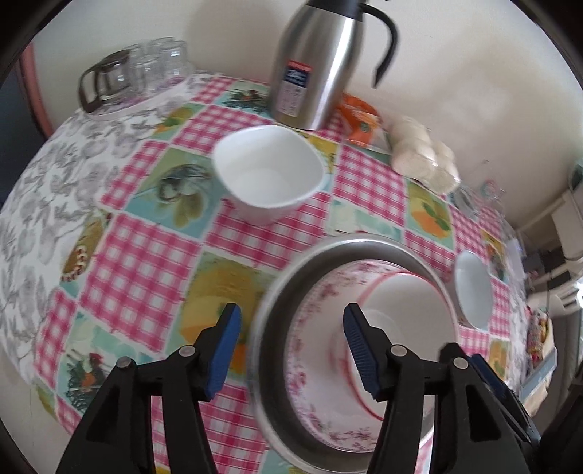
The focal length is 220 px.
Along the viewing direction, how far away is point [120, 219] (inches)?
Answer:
8.4 in.
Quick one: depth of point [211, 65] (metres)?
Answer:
0.373 m.
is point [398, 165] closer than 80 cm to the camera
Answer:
Yes.
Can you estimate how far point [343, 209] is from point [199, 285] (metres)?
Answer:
0.202 m.
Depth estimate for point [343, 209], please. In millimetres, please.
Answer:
289 mm.
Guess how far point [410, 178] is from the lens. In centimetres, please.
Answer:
35.6 cm.
